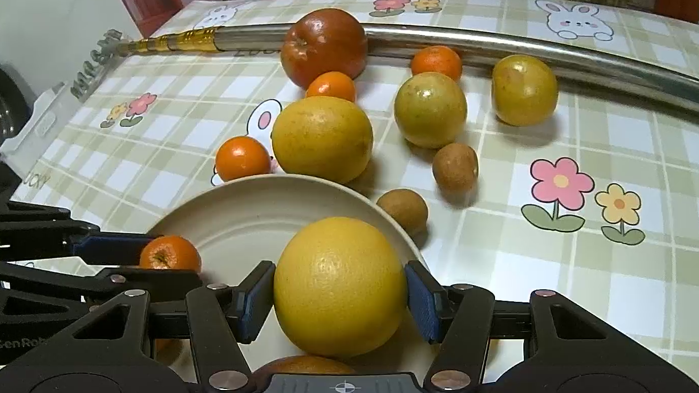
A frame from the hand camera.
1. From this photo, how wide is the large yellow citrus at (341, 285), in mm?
Around 45 millimetres
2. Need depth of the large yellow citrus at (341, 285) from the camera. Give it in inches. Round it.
Around 5 inches
